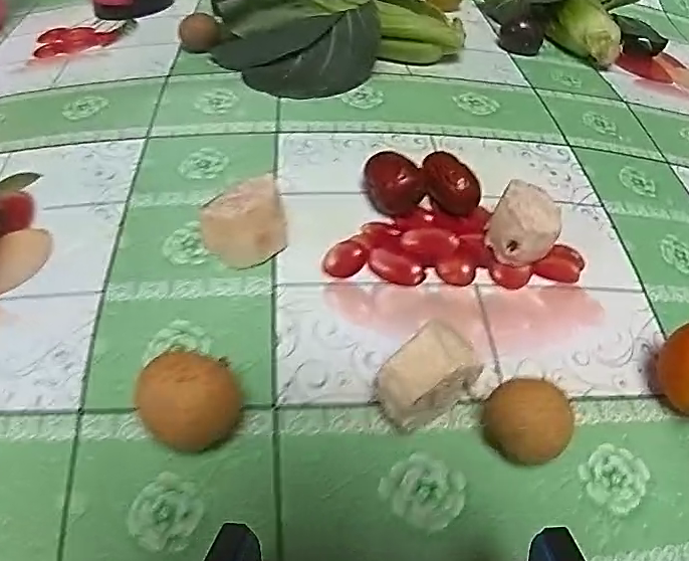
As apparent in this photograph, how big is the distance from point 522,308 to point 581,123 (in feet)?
0.484

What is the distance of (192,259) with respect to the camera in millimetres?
211

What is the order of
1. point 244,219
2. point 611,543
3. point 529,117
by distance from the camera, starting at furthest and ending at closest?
point 529,117, point 244,219, point 611,543

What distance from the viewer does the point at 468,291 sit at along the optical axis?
0.676 feet

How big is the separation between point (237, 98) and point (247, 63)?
30mm

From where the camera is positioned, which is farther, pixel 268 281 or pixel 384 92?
pixel 384 92

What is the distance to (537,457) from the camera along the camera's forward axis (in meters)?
0.154

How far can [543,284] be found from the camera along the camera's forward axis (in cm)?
21.2

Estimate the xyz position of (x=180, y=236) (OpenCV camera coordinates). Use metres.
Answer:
(-0.059, -0.017, 0.219)

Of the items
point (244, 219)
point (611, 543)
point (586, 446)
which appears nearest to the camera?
point (611, 543)

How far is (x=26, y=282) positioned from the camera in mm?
201

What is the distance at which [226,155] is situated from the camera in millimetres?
255

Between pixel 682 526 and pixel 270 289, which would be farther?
pixel 270 289

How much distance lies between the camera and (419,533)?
14.6cm

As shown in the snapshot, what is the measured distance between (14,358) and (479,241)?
6.54 inches

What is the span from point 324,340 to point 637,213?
6.08 inches

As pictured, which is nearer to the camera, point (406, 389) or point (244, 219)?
point (406, 389)

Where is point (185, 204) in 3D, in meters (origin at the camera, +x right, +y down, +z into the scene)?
(-0.061, -0.030, 0.231)

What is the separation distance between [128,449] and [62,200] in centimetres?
12.2

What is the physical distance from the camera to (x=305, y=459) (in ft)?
0.524

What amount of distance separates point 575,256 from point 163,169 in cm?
16.7

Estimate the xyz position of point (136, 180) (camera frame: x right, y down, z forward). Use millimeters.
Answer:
(-85, -43, 242)

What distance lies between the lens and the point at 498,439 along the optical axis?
6.22 inches
